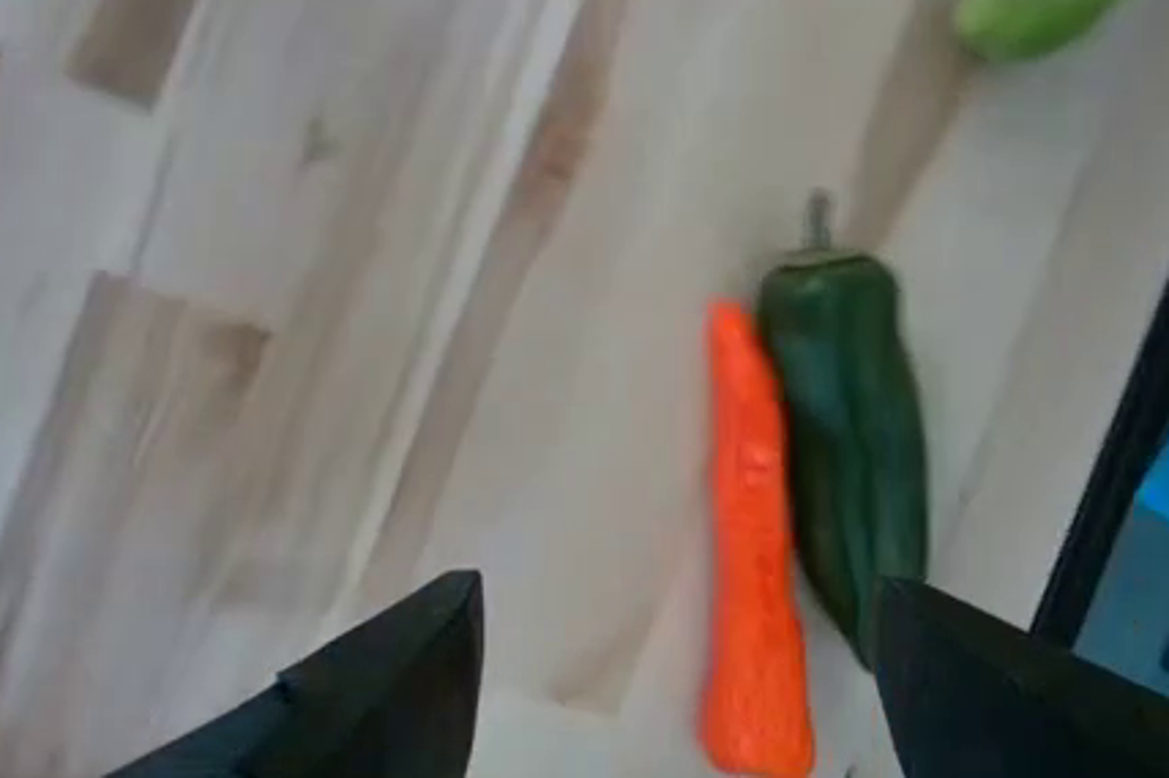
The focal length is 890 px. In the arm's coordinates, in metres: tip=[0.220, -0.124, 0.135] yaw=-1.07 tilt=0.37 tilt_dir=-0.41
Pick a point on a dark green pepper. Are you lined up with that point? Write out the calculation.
Dark green pepper: at (853, 457)
Going straight down, the gripper lands at: (495, 469)
Gap right in the picture: about 0.099 m
Gap up in the picture: about 0.003 m
Picture right, in the arm's axes = (cos(yaw), sin(yaw)) = (cos(-1.07), sin(-1.07)) = (0.480, -0.877)
Picture up, in the arm's axes = (-sin(yaw), cos(yaw)) = (0.877, 0.480)
Move = gap right * picture right + gap up * picture up = 0.099 * (0.480, -0.877) + 0.003 * (0.877, 0.480) = (0.050, -0.085) m
New position = tip + move = (0.220, -0.124) + (0.050, -0.085) = (0.270, -0.209) m
Distance to move = sqrt(0.050^2 + (-0.085)^2) = 0.099 m
Lined up (within 0.02 m)? 0.099 >= 0.02, so no
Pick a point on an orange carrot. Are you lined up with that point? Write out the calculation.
Orange carrot: at (752, 555)
Going straight down, the gripper lands at: (495, 469)
Gap right in the picture: about 0.072 m
Gap up in the picture: about -0.025 m
Picture right, in the arm's axes = (cos(yaw), sin(yaw)) = (cos(-1.07), sin(-1.07)) = (0.480, -0.877)
Picture up, in the arm's axes = (-sin(yaw), cos(yaw)) = (0.877, 0.480)
Move = gap right * picture right + gap up * picture up = 0.072 * (0.480, -0.877) + (-0.025) * (0.877, 0.480) = (0.013, -0.075) m
New position = tip + move = (0.220, -0.124) + (0.013, -0.075) = (0.233, -0.199) m
Distance to move = sqrt(0.013^2 + (-0.075)^2) = 0.076 m
Lined up (within 0.02 m)? 0.076 >= 0.02, so no
